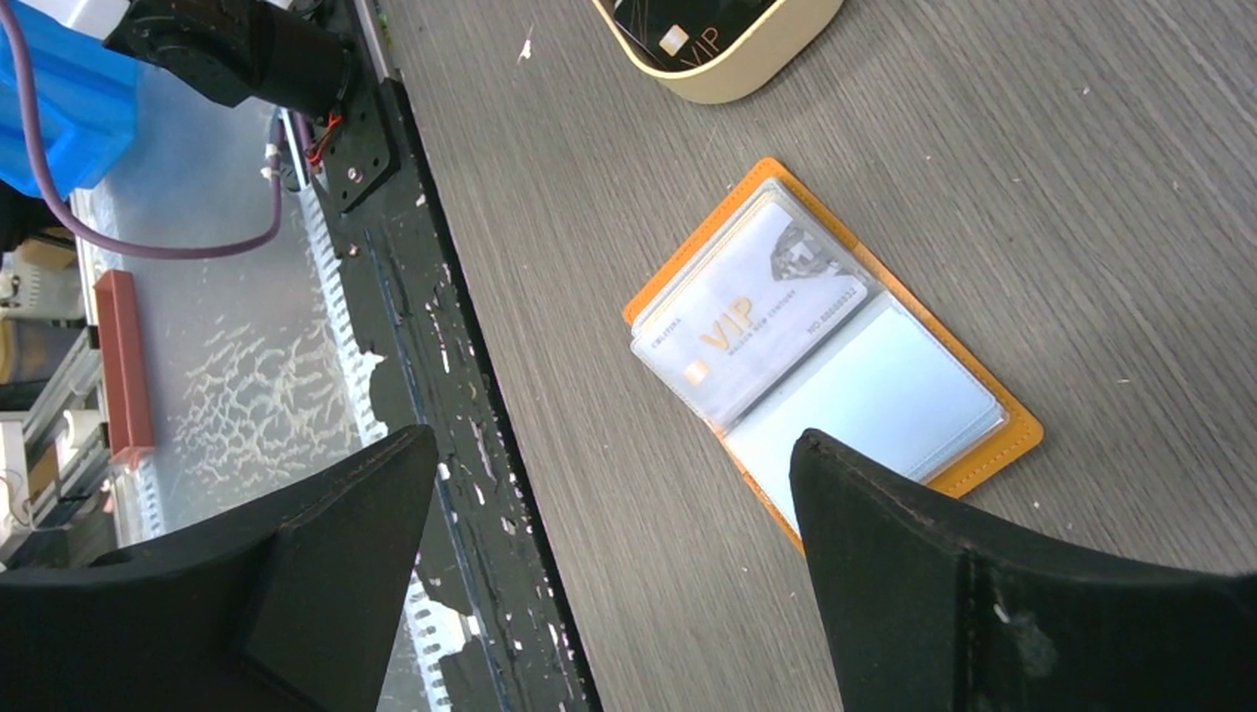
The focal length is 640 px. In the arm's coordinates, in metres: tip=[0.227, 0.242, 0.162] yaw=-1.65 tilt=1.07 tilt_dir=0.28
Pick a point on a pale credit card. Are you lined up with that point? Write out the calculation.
Pale credit card: pixel (761, 303)
Where the gripper would land, going straight down: (803, 433)
Offset right in the picture ≈ -0.009 m
Offset up in the picture ≈ 0.053 m
Picture right, in the arm's axes = (cos(yaw), sin(yaw)) = (cos(-1.65), sin(-1.65)) = (-0.079, -0.997)
Picture up, in the arm's axes = (-sin(yaw), cos(yaw)) = (0.997, -0.079)
Move = offset right · picture right + offset up · picture up = -0.009 · (-0.079, -0.997) + 0.053 · (0.997, -0.079) = (0.054, 0.005) m
Goal = tip + move = (0.227, 0.242) + (0.054, 0.005) = (0.281, 0.247) m
Length of the move = √(0.054² + 0.005²) = 0.054 m
Lined up (within 0.02 m)? 0.054 ≥ 0.02, so no
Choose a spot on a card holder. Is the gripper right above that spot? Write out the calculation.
Card holder: pixel (888, 384)
Where the gripper would land, going straight down: (803, 433)
Offset right in the picture ≈ 0.038 m
Offset up in the picture ≈ 0.019 m
Picture right, in the arm's axes = (cos(yaw), sin(yaw)) = (cos(-1.65), sin(-1.65)) = (-0.079, -0.997)
Picture up, in the arm's axes = (-sin(yaw), cos(yaw)) = (0.997, -0.079)
Move = offset right · picture right + offset up · picture up = 0.038 · (-0.079, -0.997) + 0.019 · (0.997, -0.079) = (0.016, -0.039) m
Goal = tip + move = (0.227, 0.242) + (0.016, -0.039) = (0.243, 0.203) m
Length of the move = √(0.016² + (-0.039)²) = 0.042 m
Lined up (within 0.02 m)? 0.042 ≥ 0.02, so no
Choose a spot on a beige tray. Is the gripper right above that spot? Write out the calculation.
Beige tray: pixel (765, 51)
Where the gripper would land, going straight down: (803, 433)
Offset right in the picture ≈ 0.000 m
Offset up in the picture ≈ 0.157 m
Picture right, in the arm's axes = (cos(yaw), sin(yaw)) = (cos(-1.65), sin(-1.65)) = (-0.079, -0.997)
Picture up, in the arm's axes = (-sin(yaw), cos(yaw)) = (0.997, -0.079)
Move = offset right · picture right + offset up · picture up = 0.000 · (-0.079, -0.997) + 0.157 · (0.997, -0.079) = (0.157, -0.012) m
Goal = tip + move = (0.227, 0.242) + (0.157, -0.012) = (0.384, 0.230) m
Length of the move = √(0.157² + (-0.012)²) = 0.157 m
Lined up (within 0.02 m)? 0.157 ≥ 0.02, so no
